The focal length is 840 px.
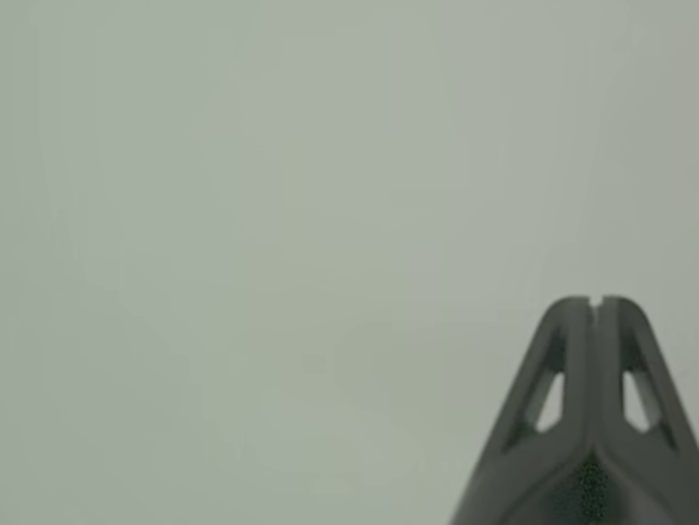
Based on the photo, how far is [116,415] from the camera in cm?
74.5

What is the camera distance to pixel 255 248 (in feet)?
2.12

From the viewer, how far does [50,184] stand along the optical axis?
64.8 cm

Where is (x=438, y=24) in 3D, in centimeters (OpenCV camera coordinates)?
(5.5, -15.2, 53.8)

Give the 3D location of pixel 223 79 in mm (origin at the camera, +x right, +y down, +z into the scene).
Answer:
(-79, -120, 587)

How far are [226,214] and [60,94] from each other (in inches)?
4.97

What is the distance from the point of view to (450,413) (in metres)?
0.69

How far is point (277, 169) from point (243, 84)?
6.1 centimetres

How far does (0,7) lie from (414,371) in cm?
36.5

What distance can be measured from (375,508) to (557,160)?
0.36m

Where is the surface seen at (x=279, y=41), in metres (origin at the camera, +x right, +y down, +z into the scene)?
(-0.043, -0.141, 0.567)

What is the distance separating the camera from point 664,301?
0.60m

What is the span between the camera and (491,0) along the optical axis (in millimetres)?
525

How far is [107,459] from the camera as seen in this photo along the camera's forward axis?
0.77 m

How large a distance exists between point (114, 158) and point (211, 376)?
18.4 centimetres

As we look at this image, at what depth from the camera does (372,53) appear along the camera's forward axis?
55.8 cm

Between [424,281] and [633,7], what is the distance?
250 millimetres

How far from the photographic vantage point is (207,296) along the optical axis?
0.67 m
